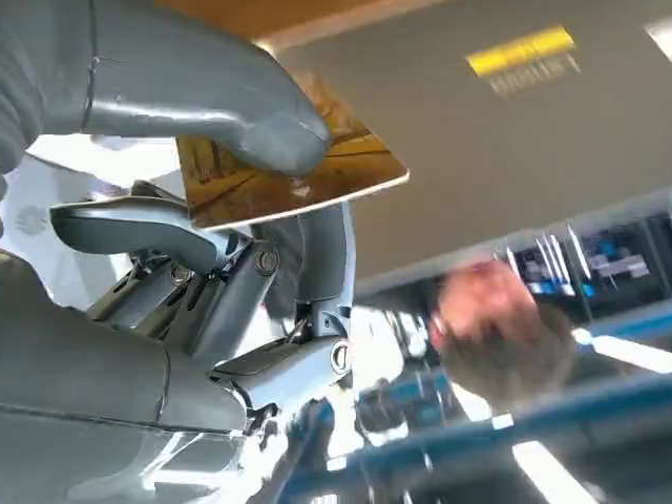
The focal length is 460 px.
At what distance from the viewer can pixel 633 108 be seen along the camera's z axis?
30.7 centimetres

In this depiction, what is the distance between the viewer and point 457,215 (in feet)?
0.994

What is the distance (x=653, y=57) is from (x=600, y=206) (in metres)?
0.120

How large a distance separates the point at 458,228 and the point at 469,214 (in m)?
0.012

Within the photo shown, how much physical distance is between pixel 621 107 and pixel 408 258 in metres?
0.174

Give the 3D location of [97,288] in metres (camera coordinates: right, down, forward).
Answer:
(-0.727, 0.110, 1.342)

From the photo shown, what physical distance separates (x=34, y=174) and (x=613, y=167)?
151.4cm

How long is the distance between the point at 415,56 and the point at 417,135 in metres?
0.073

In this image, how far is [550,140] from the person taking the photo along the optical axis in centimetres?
31.0

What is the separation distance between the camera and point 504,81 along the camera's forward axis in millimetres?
333

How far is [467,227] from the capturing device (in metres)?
0.299

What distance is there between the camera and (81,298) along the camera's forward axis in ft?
4.249

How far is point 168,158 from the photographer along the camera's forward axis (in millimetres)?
585

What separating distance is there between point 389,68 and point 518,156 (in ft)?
0.398

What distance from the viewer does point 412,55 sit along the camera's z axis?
1.168ft

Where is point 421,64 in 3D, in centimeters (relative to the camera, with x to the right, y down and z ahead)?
(6.5, -14.4, 35.1)

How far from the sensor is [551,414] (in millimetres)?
3845

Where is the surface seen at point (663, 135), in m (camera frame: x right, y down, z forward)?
(0.207, -0.074, 0.297)
